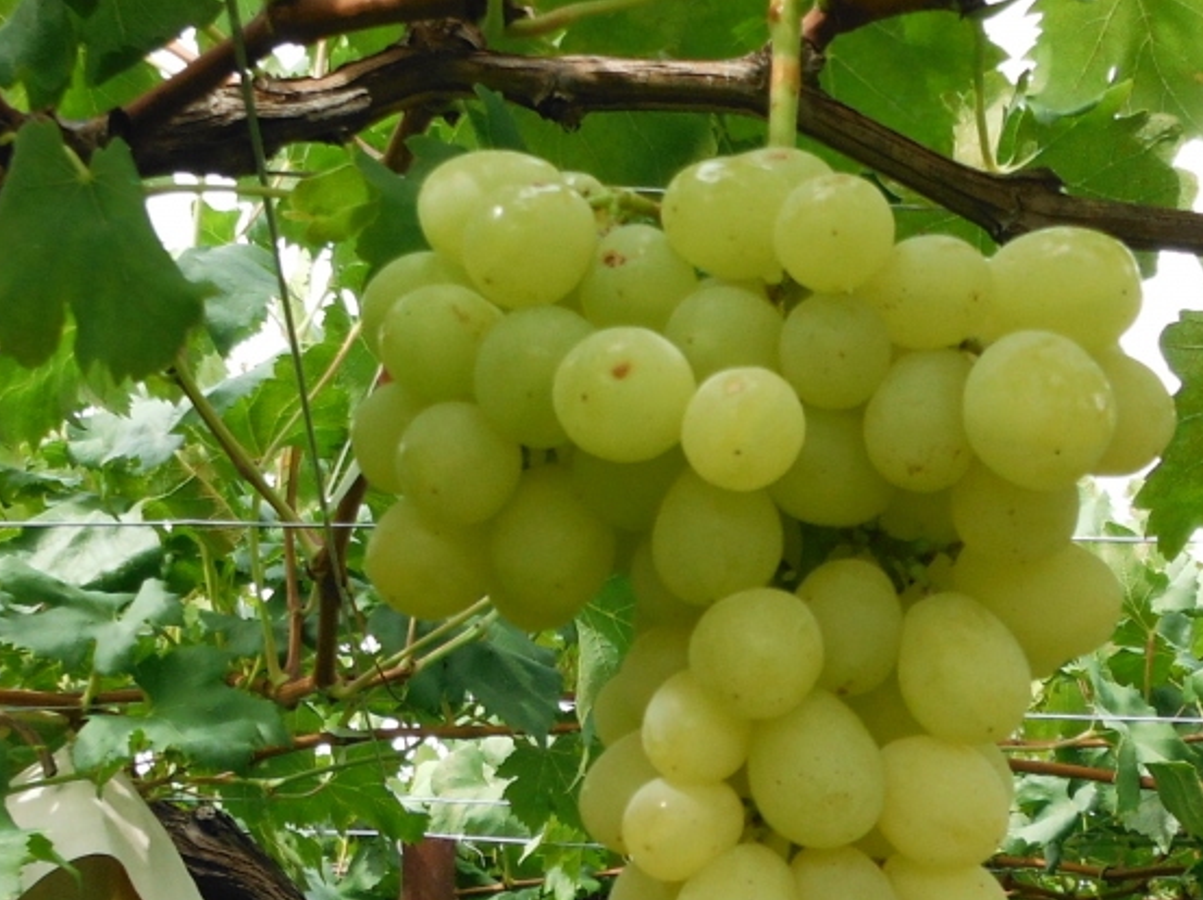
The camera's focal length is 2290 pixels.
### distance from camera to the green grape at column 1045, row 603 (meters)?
Close to 0.448 m.

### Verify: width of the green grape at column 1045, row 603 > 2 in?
nope

